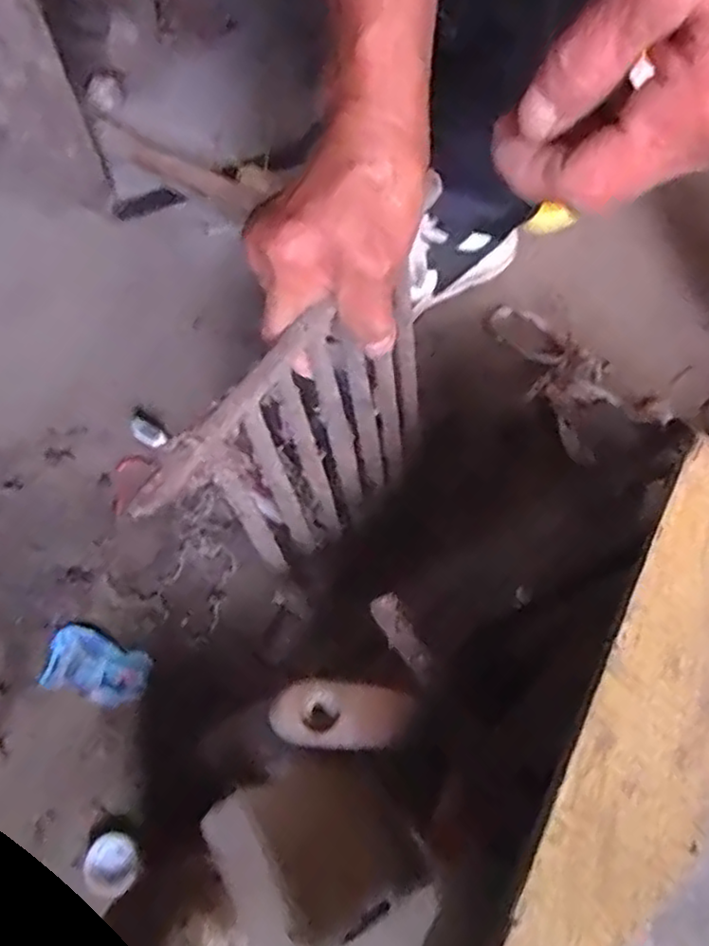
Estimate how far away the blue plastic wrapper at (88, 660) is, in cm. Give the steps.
Edges: (48, 648), (148, 680)
Actual size ≈ 7.3 cm
Apparent size = √((148 − 48)² + (680 − 648)²) = 105 px
Focal length ≈ 690 px
Depth = focal length × actual size ÷ apparent size = 690 × 7.3 ÷ 105 = 48.0 cm
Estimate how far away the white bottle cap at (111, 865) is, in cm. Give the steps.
Edges: (112, 830), (112, 899)
Actual size ≈ 4.3 cm
Apparent size = 899 − 830 = 69 px
Depth = focal length × actual size ÷ apparent size = 690 × 4.3 ÷ 69 = 43.0 cm
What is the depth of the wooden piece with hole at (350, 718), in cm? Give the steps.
Edges: (269, 709), (408, 723)
Actual size ≈ 6.3 cm
Apparent size = √((408 − 269)² + (723 − 709)²) = 140 px
Depth = focal length × actual size ÷ apparent size = 690 × 6.3 ÷ 140 = 31.1 cm
